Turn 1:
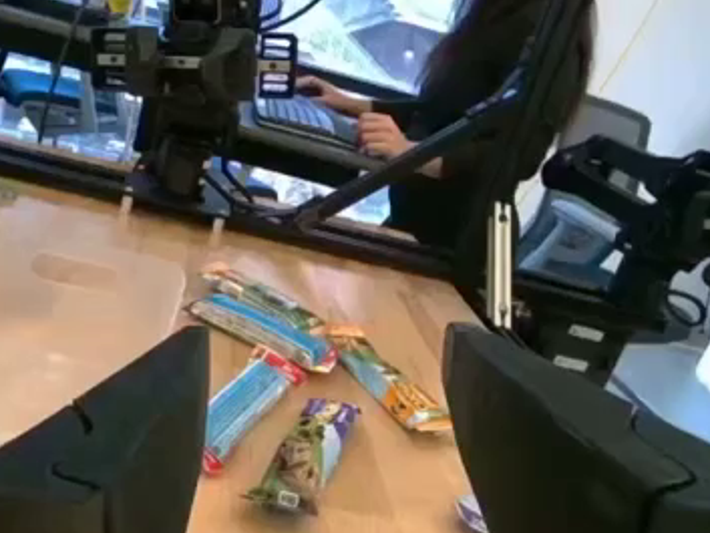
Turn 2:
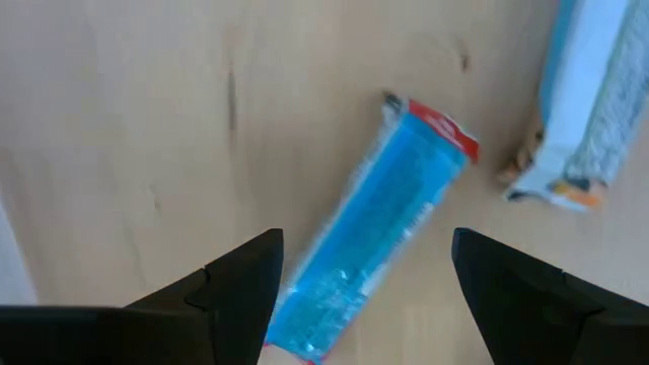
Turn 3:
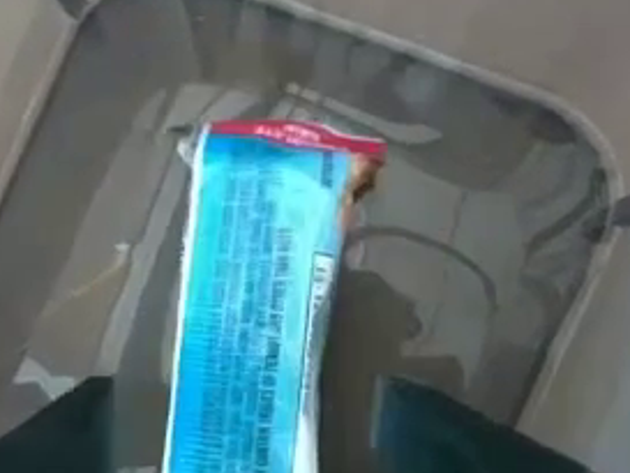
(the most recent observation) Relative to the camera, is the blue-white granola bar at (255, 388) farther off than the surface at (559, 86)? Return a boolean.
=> False
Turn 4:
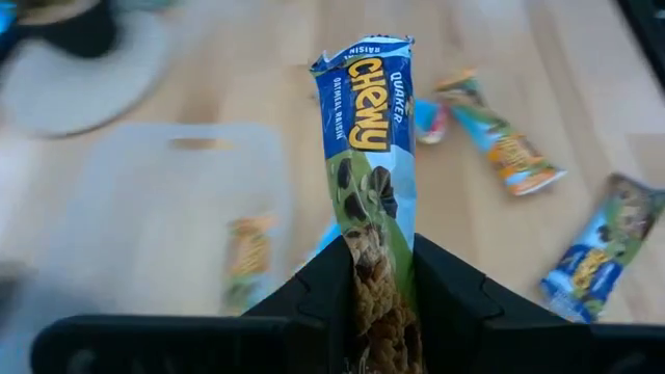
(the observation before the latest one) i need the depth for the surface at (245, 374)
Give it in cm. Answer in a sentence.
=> The camera is 13.3 cm from the surface at (245, 374).
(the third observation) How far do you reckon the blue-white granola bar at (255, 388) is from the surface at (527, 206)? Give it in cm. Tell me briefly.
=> Looks like 7.0 cm.
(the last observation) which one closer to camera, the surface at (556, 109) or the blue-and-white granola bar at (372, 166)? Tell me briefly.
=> Should be the blue-and-white granola bar at (372, 166).
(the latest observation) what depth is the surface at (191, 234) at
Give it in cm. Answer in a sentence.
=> The surface at (191, 234) sits about 28.9 cm away.
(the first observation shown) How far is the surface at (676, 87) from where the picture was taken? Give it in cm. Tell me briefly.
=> Maybe 309.5 cm.
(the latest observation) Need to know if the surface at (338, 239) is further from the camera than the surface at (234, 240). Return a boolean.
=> False
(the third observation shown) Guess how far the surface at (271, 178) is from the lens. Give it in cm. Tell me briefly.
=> 13.9 cm.
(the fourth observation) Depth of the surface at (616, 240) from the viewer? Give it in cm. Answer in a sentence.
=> It's 23.5 cm away.
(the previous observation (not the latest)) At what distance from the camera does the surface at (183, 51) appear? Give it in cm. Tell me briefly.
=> 16.8 cm or so.
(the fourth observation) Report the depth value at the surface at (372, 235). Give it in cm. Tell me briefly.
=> Depth: 8.9 cm.
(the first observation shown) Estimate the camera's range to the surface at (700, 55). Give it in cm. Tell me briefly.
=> Approximately 305.4 cm.
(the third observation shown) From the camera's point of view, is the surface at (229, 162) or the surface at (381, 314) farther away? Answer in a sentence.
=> It's the surface at (381, 314).
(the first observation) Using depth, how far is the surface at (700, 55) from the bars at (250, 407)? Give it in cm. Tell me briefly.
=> About 322.9 cm apart.
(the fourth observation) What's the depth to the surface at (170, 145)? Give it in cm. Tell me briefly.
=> 33.5 cm.
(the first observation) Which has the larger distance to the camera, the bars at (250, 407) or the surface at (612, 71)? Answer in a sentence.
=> The surface at (612, 71) is more distant.
